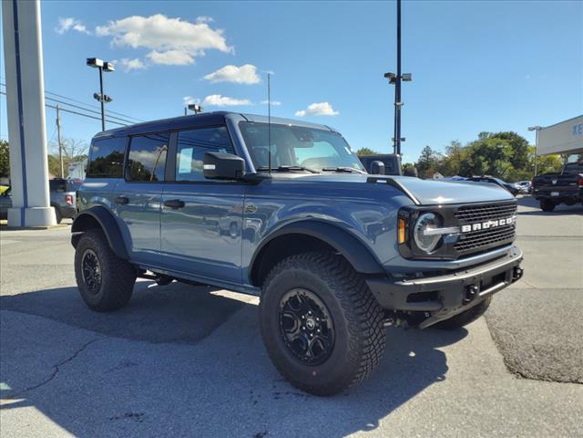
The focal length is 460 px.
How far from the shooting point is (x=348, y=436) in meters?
2.59

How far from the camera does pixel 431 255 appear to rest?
280cm

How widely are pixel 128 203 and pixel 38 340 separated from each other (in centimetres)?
152

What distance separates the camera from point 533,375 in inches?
130

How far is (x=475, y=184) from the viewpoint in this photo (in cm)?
357

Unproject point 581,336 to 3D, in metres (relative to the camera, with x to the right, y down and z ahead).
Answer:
(2.58, 1.04, 4.06)

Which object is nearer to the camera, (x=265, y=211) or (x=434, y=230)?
(x=434, y=230)

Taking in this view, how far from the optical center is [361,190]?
296 centimetres

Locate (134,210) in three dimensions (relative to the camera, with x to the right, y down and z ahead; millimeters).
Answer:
(-1593, -88, 4625)

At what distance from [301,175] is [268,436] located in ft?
6.15

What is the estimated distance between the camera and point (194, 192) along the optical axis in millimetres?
3967

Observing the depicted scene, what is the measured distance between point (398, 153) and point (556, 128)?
31947 millimetres

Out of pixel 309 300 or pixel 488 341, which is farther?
pixel 488 341

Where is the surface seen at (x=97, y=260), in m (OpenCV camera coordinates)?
(-2.15, 0.46, 5.04)

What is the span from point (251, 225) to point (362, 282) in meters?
0.99

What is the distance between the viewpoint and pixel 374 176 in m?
3.17

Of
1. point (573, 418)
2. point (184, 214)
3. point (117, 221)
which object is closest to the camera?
point (573, 418)

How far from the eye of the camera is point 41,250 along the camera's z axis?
9828 millimetres

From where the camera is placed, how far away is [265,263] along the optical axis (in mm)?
3594

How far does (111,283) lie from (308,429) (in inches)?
120

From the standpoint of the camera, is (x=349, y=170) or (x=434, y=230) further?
(x=349, y=170)

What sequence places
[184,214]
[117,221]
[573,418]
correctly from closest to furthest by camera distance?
1. [573,418]
2. [184,214]
3. [117,221]

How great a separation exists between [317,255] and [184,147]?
1.86 meters
